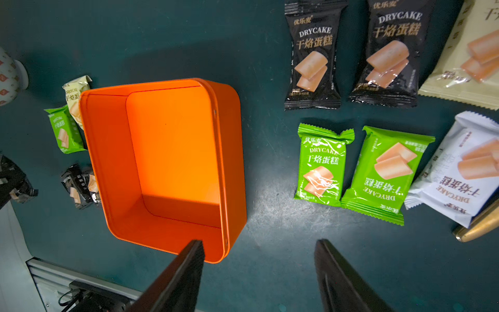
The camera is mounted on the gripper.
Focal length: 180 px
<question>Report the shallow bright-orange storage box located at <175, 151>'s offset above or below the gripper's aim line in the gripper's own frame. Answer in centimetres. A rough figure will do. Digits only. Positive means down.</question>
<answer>2</answer>
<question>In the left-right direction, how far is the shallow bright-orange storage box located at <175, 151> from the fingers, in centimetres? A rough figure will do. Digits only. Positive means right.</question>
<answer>-12</answer>
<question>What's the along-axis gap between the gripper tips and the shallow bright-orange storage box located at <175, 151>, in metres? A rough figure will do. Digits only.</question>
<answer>0.16</answer>
